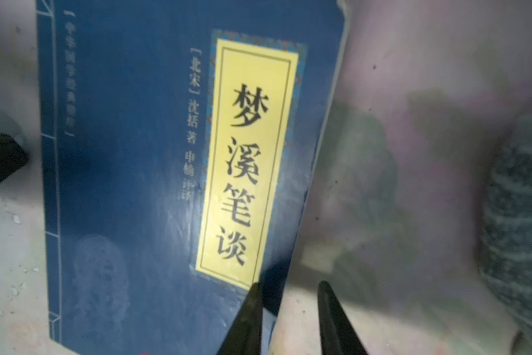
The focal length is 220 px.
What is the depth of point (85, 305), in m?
0.127
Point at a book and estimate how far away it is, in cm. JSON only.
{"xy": [188, 74], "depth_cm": 8.8}
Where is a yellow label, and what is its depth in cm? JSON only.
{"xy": [254, 77], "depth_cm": 8.2}
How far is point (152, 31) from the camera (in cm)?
8.8
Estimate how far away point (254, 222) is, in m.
0.094
